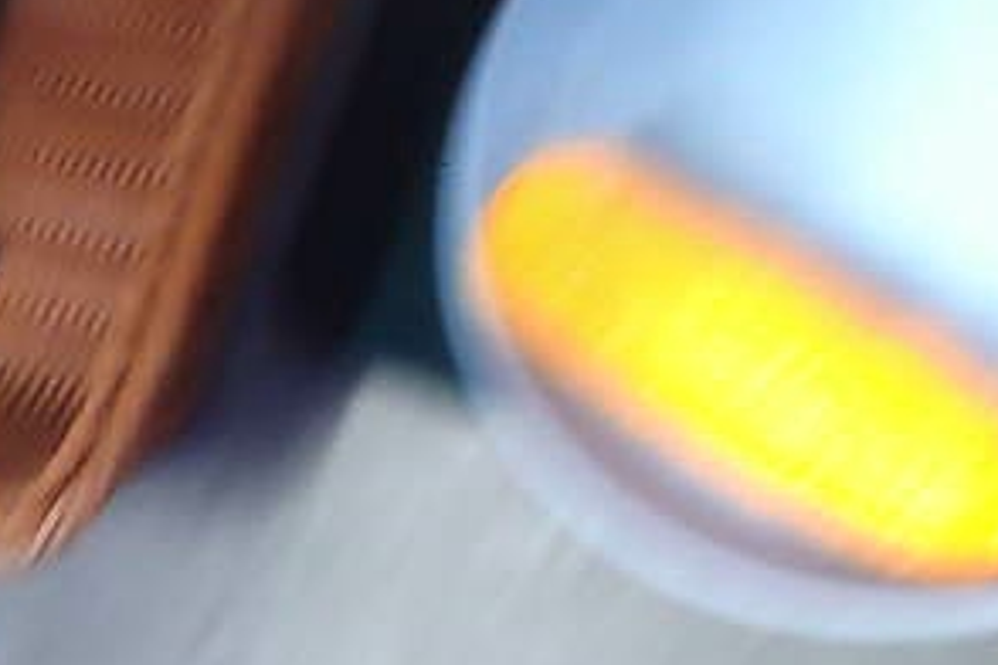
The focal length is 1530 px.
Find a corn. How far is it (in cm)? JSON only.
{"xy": [741, 354], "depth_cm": 30.0}
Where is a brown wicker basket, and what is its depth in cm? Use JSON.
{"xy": [144, 52], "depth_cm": 42.5}
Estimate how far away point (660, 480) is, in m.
0.330
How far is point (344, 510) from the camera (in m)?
0.381
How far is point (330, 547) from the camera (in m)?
0.380
